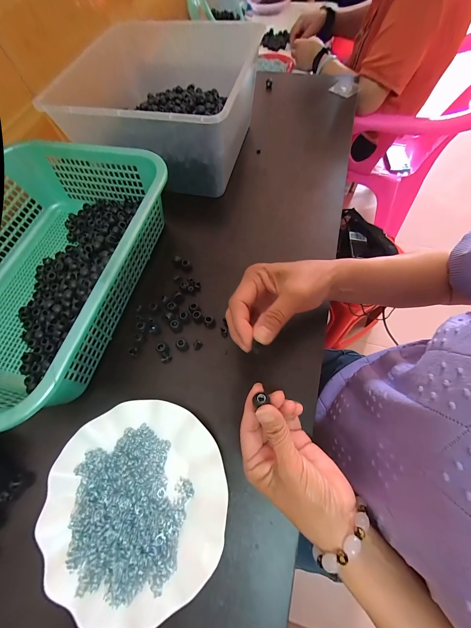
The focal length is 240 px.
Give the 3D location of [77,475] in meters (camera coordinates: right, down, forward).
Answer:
(-0.170, 0.173, 0.262)

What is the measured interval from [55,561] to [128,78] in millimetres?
775

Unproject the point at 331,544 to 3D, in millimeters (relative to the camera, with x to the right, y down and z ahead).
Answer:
(73, 175, 185)

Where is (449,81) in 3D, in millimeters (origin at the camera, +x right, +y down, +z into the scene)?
(745, -810, 847)

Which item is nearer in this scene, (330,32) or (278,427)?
(278,427)

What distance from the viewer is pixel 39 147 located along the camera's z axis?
0.388 metres

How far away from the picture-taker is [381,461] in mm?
218

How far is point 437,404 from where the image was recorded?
170mm

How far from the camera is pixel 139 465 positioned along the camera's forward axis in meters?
0.269

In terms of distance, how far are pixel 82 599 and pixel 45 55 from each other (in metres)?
1.101

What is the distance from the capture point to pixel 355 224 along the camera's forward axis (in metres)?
0.702

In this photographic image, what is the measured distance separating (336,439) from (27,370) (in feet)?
1.323

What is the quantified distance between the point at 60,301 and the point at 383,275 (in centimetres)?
42.8

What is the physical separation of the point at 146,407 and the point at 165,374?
0.157ft

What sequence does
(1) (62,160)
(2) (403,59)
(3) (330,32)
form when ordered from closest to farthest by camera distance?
(1) (62,160)
(2) (403,59)
(3) (330,32)

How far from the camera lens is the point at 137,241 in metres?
0.339

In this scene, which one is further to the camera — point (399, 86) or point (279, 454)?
point (399, 86)

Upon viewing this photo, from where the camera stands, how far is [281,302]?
0.227 m

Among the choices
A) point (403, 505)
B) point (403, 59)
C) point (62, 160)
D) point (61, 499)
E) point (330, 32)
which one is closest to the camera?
point (403, 505)

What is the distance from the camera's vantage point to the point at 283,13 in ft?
3.359

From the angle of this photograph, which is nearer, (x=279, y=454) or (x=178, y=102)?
(x=279, y=454)

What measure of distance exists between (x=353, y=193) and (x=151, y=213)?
1374 mm

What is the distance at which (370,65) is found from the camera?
0.645 meters
